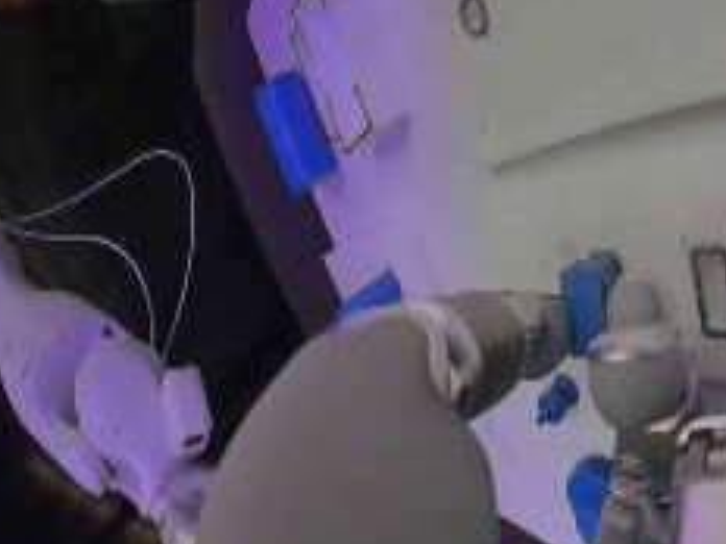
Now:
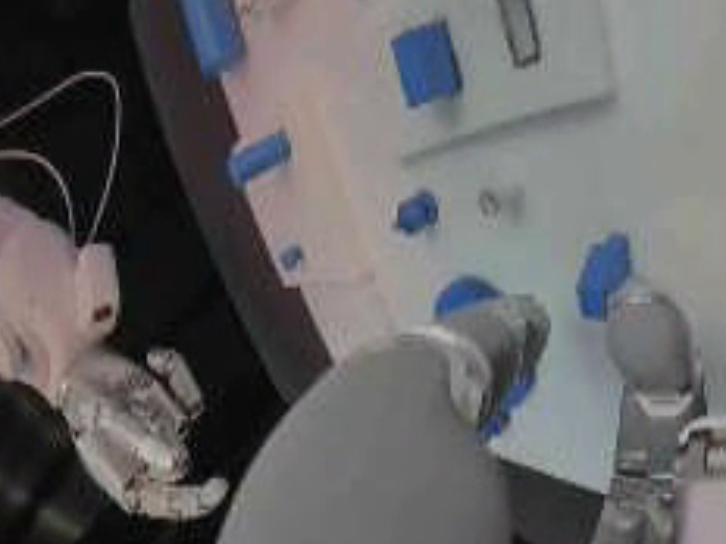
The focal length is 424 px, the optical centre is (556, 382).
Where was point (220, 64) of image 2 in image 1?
[311, 181]
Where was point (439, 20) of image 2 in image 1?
[610, 250]
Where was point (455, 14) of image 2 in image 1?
[630, 248]
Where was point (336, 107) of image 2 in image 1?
[461, 274]
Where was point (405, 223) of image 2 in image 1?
[548, 414]
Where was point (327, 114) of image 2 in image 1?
[448, 274]
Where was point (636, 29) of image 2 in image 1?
out of view
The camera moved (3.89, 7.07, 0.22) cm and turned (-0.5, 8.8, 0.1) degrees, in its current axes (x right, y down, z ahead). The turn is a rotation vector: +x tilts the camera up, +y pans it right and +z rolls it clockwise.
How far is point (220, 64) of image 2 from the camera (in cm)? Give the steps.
Match in image 1: (311, 181)
Lens distortion: too large to triangulate
Estimated depth ≈ 19.2 cm
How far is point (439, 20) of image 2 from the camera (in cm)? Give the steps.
Match in image 1: (610, 250)
Lens distortion: too large to triangulate
Estimated depth ≈ 12.9 cm
